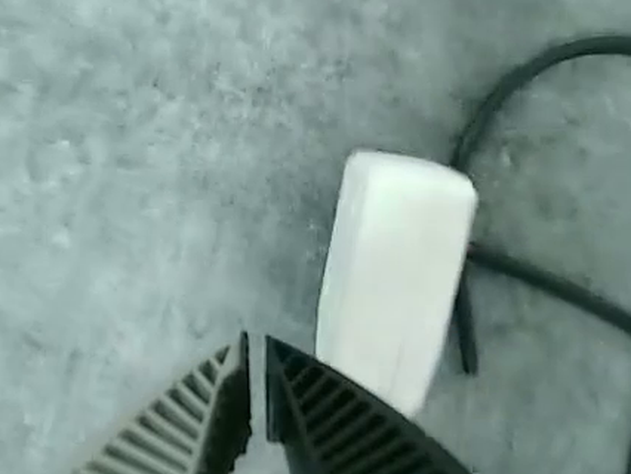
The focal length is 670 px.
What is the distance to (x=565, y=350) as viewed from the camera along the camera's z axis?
6.44 inches

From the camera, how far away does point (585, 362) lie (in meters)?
0.164

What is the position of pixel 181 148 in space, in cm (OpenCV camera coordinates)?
(-3.0, -2.0, 15.1)

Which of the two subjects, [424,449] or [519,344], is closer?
[424,449]

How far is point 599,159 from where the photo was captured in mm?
162

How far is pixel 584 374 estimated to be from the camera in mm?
164

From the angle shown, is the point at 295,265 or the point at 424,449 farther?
the point at 295,265

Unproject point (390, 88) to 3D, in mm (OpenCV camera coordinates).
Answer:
(17, -35, 156)

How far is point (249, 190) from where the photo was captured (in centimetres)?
15.3

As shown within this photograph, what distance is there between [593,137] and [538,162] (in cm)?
1.5

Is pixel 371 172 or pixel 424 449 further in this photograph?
pixel 371 172

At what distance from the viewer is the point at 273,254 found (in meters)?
0.154

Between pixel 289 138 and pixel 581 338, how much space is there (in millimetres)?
86

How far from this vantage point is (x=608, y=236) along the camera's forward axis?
6.44 inches

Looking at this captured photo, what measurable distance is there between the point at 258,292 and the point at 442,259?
1.72 inches

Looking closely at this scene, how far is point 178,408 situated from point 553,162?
0.351ft

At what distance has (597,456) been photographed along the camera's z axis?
166 mm

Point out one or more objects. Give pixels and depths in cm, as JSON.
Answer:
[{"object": "white block", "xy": [394, 276], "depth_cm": 13.6}]
